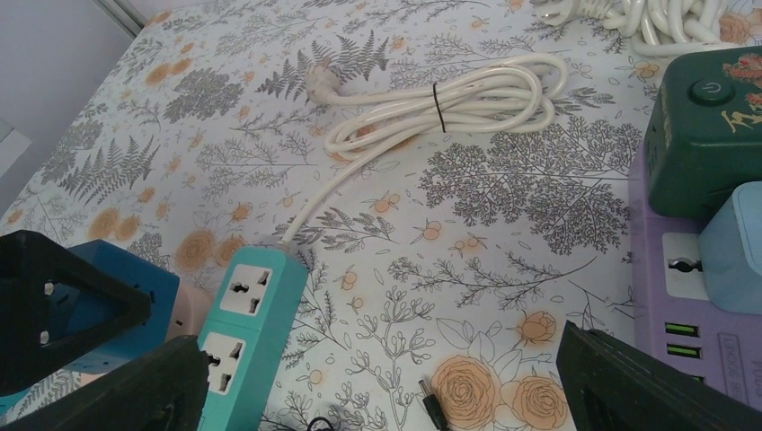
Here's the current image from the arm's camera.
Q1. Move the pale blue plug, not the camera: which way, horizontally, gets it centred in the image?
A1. left

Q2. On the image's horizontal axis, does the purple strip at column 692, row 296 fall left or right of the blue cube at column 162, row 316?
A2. right

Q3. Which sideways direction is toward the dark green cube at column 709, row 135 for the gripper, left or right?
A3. right

